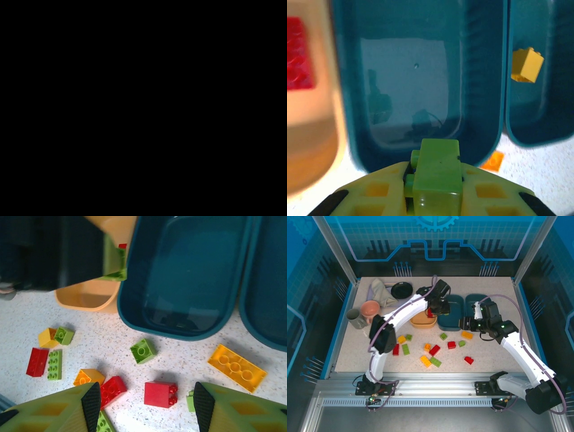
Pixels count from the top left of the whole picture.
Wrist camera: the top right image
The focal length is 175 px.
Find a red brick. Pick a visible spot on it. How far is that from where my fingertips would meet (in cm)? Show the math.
Where the fingertips would meet: at (432, 172), depth ≈ 9.3 cm
Red brick: at (296, 54), depth ≈ 15.8 cm
Ahead = object depth − fingertip depth = 15.8 − 9.3 = 6.5 cm
Right of the fingertips ≈ -12.4 cm
Down from the fingertips ≈ -8.3 cm
Distance = √(ahead² + right² + down²) = √(6.5² + (-12.4)² + (-8.3)²) = 16.3 cm
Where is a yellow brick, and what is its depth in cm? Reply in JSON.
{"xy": [527, 65], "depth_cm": 24.5}
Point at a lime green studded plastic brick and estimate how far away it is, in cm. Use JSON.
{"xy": [437, 166], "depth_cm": 7.4}
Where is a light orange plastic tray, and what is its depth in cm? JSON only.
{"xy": [314, 135], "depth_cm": 18.8}
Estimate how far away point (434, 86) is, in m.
0.233
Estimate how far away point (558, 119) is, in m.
0.288
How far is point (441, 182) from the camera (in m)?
0.066
